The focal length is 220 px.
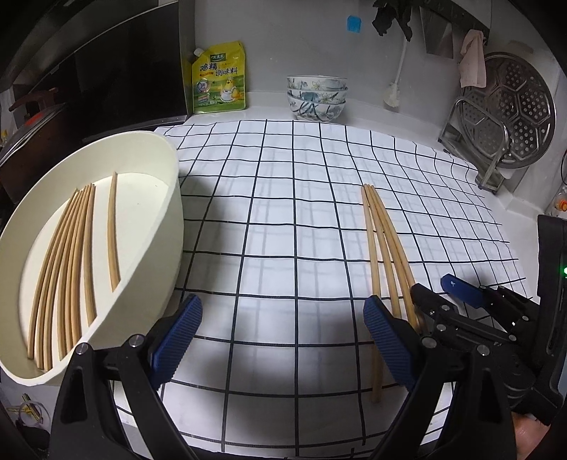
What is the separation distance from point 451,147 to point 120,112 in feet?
2.798

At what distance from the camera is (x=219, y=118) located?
15.80 inches

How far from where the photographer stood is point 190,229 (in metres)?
0.206

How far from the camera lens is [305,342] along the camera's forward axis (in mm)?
147

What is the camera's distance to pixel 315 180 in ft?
0.880

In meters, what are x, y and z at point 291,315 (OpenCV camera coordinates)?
(0.006, 0.060, 0.160)

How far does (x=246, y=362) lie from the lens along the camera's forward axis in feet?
0.438

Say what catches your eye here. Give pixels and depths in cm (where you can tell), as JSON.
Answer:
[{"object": "yellow seasoning pouch", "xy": [218, 78], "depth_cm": 37.7}, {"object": "cream oval container", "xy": [167, 212], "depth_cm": 11.4}, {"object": "perforated steamer plate", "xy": [510, 113]}, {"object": "white brush", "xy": [393, 96], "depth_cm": 39.1}]

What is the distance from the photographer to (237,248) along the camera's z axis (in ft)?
0.642

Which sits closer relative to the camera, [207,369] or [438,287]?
[207,369]

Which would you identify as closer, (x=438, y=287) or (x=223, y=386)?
(x=223, y=386)

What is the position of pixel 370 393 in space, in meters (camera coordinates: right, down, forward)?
(0.064, 0.115, 0.120)

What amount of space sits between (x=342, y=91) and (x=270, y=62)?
0.195 meters

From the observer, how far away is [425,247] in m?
0.211

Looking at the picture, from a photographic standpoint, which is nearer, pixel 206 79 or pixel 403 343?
pixel 403 343

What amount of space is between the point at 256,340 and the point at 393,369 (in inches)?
4.06

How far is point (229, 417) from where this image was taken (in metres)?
0.105

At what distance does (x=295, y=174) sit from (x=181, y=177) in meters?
0.151
